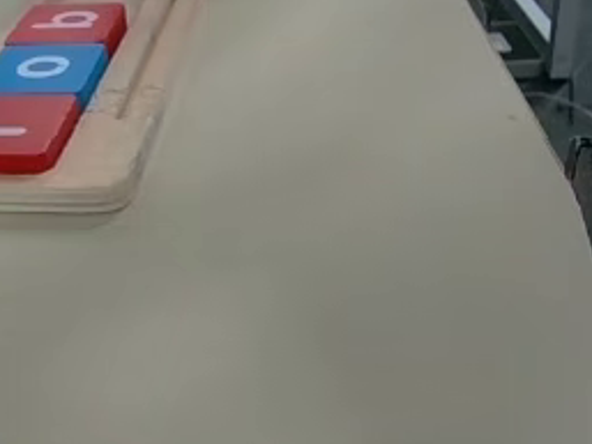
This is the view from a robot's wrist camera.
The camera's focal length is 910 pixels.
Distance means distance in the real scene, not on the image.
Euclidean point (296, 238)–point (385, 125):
5.5cm.
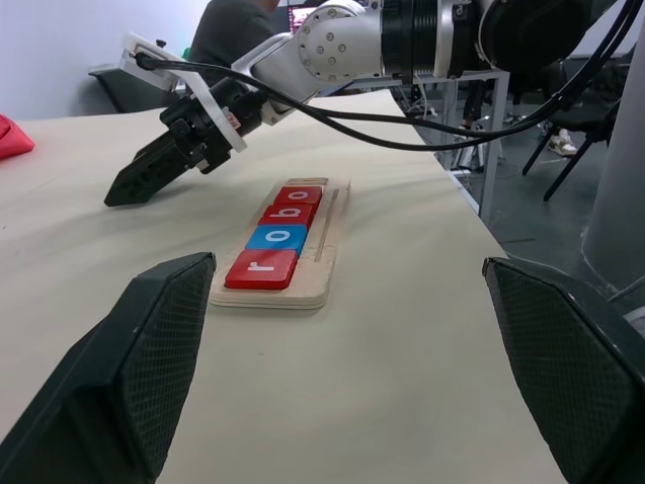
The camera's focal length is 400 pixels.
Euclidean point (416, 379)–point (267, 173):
26.2cm.
